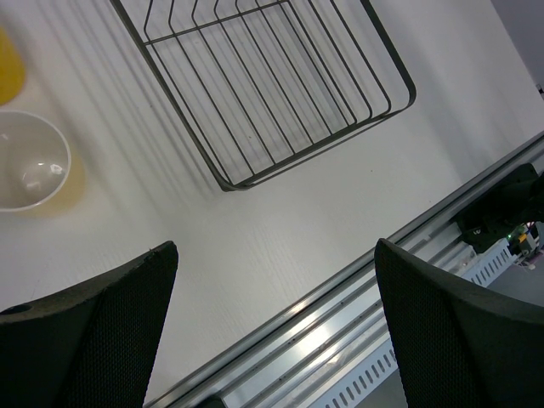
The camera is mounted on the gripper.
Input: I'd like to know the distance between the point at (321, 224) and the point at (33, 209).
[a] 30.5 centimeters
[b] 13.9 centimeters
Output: [a]
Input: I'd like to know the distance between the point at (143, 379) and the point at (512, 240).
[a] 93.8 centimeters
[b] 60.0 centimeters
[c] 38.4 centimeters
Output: [b]
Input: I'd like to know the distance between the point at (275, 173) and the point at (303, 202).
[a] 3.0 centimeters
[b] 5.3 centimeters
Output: [b]
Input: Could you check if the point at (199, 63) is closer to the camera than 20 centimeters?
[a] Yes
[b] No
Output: [b]
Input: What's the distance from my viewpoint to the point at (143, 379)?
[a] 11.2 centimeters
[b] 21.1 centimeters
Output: [a]
